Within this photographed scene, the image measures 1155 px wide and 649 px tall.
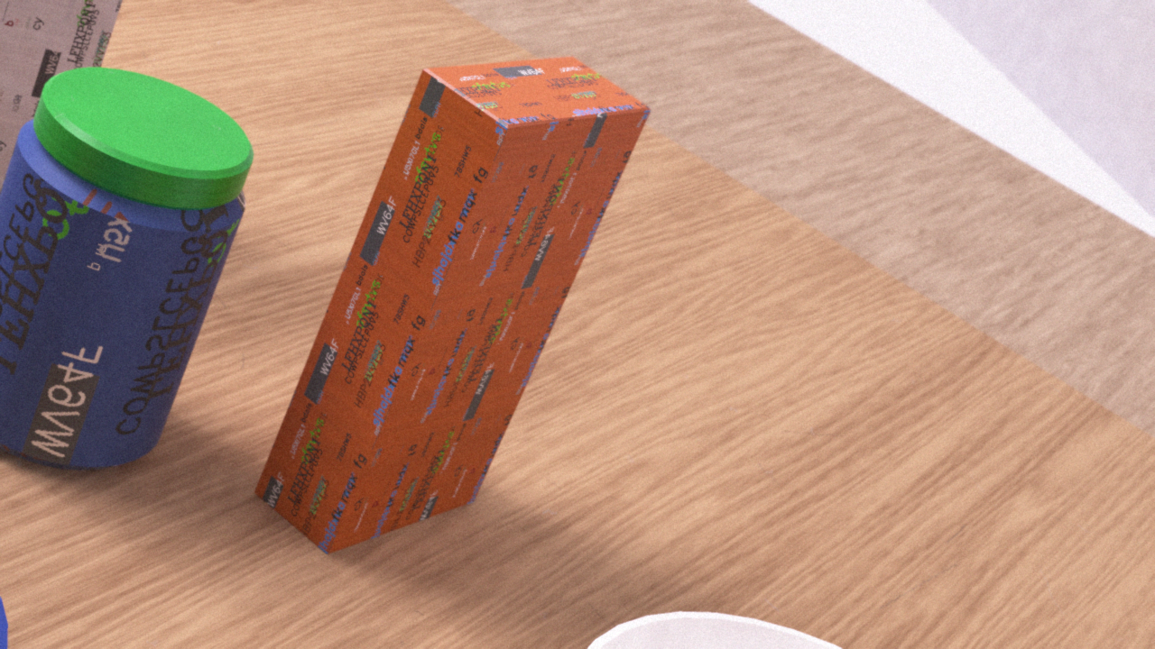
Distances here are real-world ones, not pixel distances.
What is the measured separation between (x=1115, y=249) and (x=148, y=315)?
415.7 centimetres

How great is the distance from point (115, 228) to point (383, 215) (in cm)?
8.7

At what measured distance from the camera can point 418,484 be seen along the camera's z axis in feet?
2.512

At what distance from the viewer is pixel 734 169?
4111mm

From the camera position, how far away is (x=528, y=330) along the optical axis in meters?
0.764

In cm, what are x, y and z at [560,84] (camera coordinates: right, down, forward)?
(-0.6, -8.2, 72.4)

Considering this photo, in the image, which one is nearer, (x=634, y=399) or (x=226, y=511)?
(x=226, y=511)

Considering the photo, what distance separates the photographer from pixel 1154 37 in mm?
5068

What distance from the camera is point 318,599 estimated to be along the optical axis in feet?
2.356

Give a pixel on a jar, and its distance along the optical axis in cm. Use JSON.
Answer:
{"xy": [110, 261], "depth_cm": 68.2}

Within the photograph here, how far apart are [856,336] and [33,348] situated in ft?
1.707

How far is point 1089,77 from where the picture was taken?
5.252 meters

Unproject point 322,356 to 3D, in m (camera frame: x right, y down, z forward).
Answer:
(-0.087, 0.011, 0.729)

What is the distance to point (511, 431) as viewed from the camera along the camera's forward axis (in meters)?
0.872

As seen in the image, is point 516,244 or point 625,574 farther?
point 625,574

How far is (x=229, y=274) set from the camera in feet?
2.930

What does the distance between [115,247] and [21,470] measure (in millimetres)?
91

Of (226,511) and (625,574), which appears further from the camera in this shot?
(625,574)
